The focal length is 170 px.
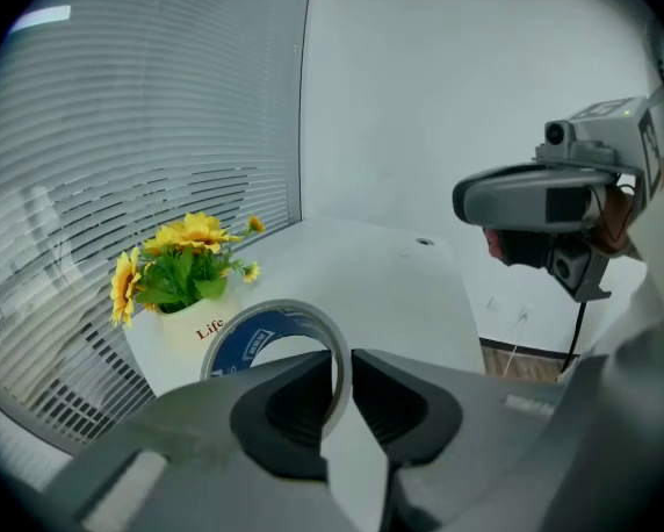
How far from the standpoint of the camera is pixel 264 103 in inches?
15.19

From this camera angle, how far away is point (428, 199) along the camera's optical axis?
58.9cm

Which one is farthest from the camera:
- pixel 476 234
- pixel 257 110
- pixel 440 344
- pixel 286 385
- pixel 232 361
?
pixel 476 234

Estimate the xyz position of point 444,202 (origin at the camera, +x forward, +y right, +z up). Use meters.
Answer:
(0.575, 0.426, 0.238)

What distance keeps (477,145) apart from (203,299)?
848 millimetres

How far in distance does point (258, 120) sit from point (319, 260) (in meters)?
0.455

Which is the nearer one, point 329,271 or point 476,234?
point 329,271

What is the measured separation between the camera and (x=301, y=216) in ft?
2.613

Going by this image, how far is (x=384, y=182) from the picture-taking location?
61.6 centimetres

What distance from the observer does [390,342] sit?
25.8 cm

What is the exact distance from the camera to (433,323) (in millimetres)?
286

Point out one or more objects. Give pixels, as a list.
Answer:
- tape (288, 309)

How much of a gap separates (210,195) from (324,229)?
387 mm

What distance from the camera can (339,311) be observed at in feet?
1.021

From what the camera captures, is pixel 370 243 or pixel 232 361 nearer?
pixel 232 361

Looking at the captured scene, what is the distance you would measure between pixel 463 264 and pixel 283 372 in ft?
2.760

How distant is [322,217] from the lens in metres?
0.751

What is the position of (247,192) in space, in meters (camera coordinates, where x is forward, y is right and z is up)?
(0.476, -0.255, 0.222)
